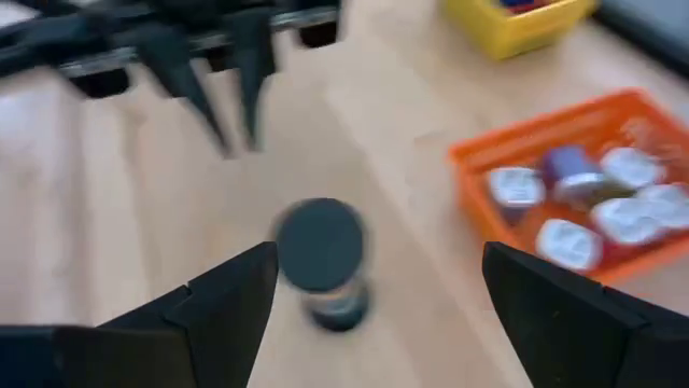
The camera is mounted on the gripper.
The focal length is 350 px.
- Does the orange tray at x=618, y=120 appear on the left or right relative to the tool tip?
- right
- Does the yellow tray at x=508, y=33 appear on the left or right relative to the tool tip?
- right
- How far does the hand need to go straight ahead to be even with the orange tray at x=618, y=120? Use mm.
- 169 mm
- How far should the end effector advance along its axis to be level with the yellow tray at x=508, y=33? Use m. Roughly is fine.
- 0.26 m
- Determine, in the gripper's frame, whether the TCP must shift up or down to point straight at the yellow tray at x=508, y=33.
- up
